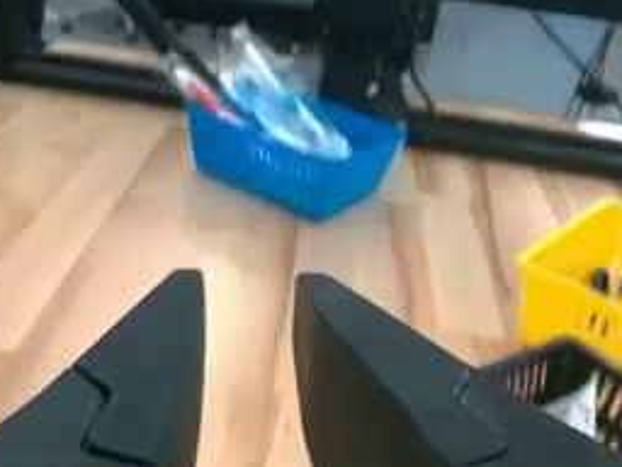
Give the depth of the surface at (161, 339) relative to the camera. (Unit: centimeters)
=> 8.2 cm
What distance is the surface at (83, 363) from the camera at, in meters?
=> 0.076 m
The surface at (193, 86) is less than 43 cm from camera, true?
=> nope
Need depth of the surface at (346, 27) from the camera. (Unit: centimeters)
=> 70.3 cm
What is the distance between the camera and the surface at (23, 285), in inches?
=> 18.1 in
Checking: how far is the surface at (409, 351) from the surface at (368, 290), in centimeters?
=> 44.9 cm
